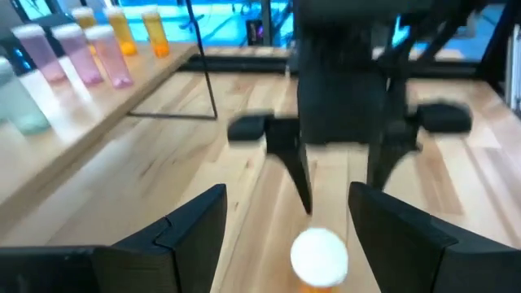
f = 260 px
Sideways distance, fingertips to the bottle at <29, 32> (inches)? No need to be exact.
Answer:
left: 11 in
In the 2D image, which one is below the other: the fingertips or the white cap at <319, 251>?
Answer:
the white cap at <319, 251>
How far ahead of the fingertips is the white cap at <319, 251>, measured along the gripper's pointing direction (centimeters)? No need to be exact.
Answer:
8 cm
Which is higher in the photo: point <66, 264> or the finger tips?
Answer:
the finger tips
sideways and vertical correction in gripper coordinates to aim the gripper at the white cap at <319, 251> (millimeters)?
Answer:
right: 36 mm, down: 97 mm
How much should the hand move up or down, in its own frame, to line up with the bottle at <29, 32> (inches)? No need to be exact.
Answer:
up: 3 in
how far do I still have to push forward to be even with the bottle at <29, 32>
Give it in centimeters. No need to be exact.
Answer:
22 cm
